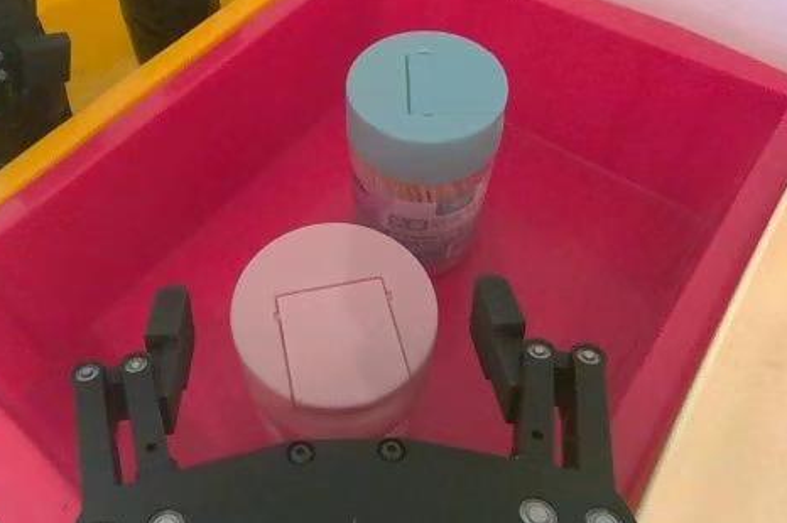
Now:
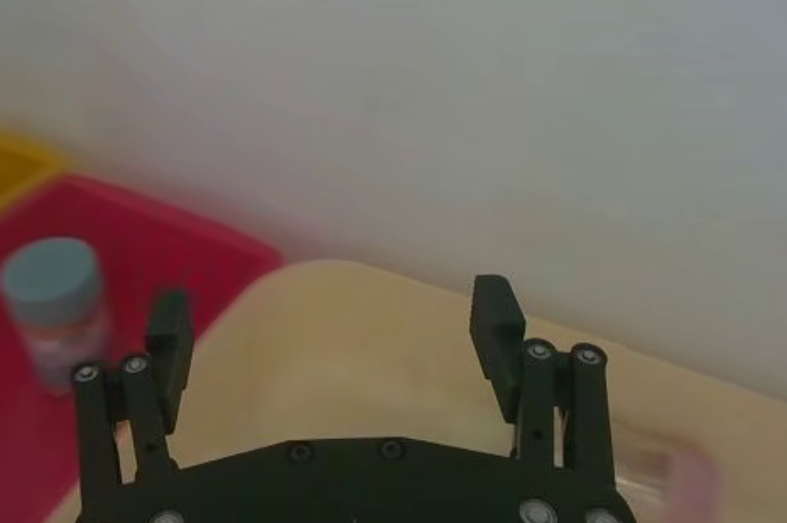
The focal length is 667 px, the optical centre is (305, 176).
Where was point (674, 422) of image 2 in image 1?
out of view
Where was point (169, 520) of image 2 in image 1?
on the gripper
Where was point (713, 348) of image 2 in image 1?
out of view
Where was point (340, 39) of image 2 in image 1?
out of view
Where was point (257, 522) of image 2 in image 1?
on the gripper
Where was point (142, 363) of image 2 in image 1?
on the gripper
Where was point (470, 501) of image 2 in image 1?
on the gripper
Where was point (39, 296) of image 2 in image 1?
[429, 135]
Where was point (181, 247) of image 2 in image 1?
[600, 61]
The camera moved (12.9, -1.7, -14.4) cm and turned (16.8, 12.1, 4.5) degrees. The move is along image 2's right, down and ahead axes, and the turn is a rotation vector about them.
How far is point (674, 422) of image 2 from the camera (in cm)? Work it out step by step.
Match in image 1: out of view, so can't triangulate
Depth by eye: about 30.5 cm
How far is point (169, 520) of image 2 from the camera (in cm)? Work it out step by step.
Match in image 1: it moves with the camera, so can't triangulate
Depth by eye: about 10.2 cm
